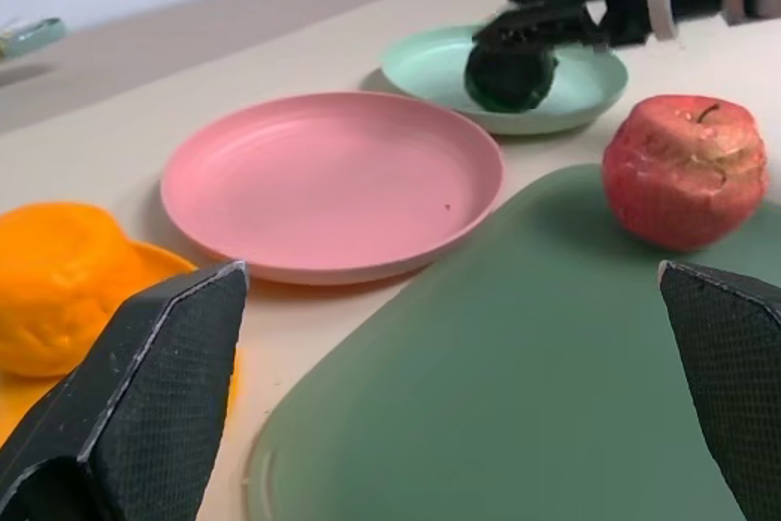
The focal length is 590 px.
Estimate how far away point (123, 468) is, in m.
0.060
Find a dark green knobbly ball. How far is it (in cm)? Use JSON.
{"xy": [508, 82], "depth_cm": 40.5}
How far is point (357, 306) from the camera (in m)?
0.274
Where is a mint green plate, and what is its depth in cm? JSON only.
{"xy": [424, 64], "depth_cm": 50.1}
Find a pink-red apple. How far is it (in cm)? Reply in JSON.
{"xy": [684, 161], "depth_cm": 26.4}
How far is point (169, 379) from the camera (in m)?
0.070
